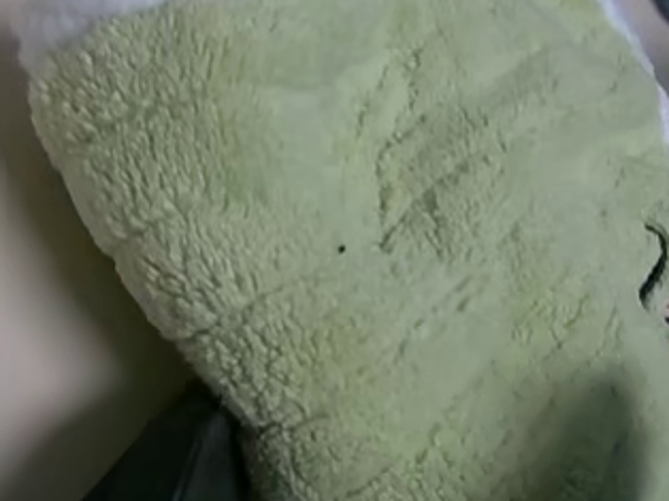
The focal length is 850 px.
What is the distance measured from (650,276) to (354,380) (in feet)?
0.244

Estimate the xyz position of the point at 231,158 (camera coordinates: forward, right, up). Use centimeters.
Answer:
(11.6, -1.3, 1.2)

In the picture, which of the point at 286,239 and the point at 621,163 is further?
the point at 621,163

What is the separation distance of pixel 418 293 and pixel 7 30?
74 mm

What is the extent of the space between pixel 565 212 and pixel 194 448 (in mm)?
88

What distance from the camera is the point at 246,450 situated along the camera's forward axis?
0.377ft

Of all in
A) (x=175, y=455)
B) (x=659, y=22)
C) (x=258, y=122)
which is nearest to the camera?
(x=175, y=455)

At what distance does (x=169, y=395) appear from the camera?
0.418ft

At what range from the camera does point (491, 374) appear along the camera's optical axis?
130 mm

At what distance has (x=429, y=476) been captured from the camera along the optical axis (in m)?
0.119

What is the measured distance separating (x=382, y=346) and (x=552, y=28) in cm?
9.2

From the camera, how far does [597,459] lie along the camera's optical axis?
13.2 centimetres

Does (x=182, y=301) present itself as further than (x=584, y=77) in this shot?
No

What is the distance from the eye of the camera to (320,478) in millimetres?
113

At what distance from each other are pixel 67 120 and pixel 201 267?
25mm

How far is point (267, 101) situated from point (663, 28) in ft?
0.960

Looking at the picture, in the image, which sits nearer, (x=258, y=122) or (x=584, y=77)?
(x=258, y=122)

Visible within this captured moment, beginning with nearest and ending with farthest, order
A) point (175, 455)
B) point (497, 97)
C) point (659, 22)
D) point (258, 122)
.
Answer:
1. point (175, 455)
2. point (258, 122)
3. point (497, 97)
4. point (659, 22)

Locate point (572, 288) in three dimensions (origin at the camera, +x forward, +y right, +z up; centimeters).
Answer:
(14.5, 4.2, -0.7)

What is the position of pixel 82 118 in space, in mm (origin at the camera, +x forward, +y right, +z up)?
(113, -32, 17)

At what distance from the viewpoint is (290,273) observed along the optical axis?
4.58 inches

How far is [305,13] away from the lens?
0.131 meters

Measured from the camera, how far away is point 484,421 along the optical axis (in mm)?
126
